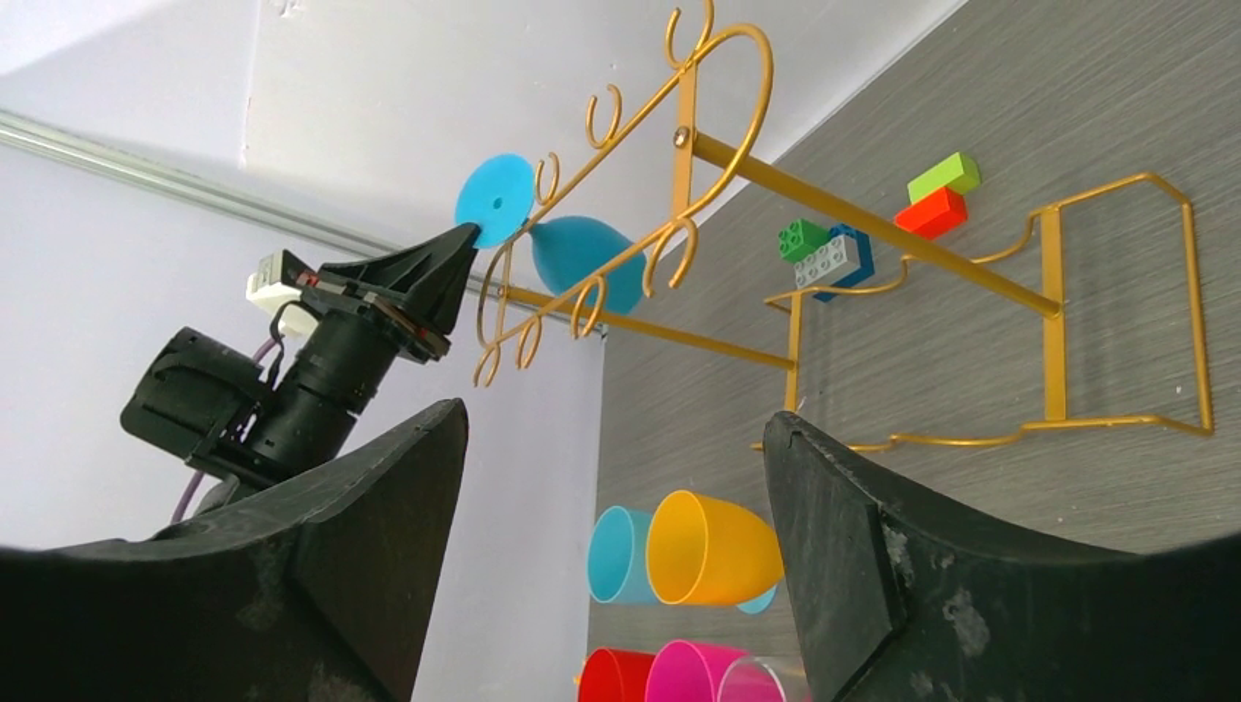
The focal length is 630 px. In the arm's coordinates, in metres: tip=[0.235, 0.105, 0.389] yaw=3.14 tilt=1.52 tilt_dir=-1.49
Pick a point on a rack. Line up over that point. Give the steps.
Rack: pixel (695, 145)
Where the gripper would land: right of the picture
Gap right in the picture ≈ -0.017 m
Gap up in the picture ≈ 0.151 m
Picture right, in the arm's axes = (cos(yaw), sin(yaw)) = (cos(3.14), sin(3.14)) = (-1.000, 0.002)
Picture up, in the arm's axes = (-sin(yaw), cos(yaw)) = (-0.002, -1.000)
Move = gap right · picture right + gap up · picture up = -0.017 · (-1.000, 0.002) + 0.151 · (-0.002, -1.000) = (0.017, -0.151) m
Target = tip + move = (0.235, 0.105) + (0.017, -0.151) = (0.252, -0.046) m
Distance to move = √(0.017² + (-0.151)²) = 0.152 m
Lined up before moving (within 0.02 m)? 0.152 ≥ 0.02, so no
